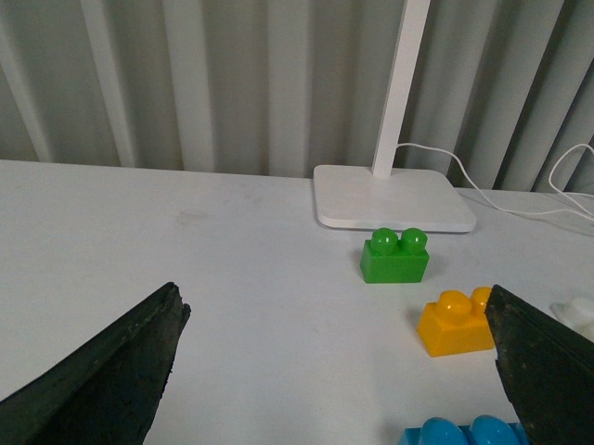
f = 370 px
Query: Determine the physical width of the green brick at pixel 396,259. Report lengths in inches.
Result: about 2.7 inches
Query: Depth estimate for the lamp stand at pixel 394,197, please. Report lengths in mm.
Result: about 540 millimetres
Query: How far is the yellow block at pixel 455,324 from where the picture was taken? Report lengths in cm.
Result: about 31.1 centimetres
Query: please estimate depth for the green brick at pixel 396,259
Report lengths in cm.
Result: about 38.8 centimetres
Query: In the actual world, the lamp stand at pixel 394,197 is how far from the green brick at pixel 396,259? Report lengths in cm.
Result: about 17.5 centimetres
